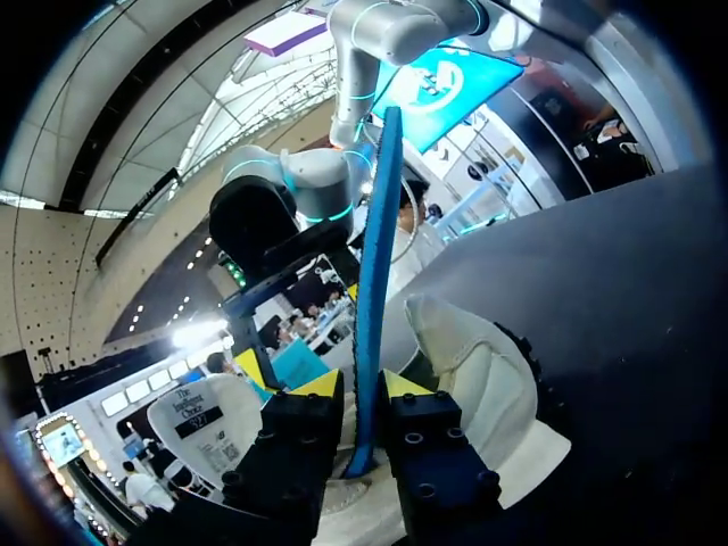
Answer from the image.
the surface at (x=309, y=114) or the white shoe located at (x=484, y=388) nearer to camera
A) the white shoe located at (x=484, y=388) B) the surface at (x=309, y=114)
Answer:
A
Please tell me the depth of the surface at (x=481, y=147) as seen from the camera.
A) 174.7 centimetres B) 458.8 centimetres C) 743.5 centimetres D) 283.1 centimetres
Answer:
D
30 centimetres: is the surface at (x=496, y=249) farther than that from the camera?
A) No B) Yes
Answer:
B
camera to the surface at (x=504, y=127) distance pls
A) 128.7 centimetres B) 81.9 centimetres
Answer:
A
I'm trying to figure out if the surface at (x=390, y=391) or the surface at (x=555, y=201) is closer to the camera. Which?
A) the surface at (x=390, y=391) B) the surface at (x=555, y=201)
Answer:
A
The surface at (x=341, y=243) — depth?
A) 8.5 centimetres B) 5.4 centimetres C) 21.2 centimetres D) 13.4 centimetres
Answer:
C
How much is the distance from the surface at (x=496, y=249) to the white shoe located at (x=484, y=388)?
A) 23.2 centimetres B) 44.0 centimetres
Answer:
B
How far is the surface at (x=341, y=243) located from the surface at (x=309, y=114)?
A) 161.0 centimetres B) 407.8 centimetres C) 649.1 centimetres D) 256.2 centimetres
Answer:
C
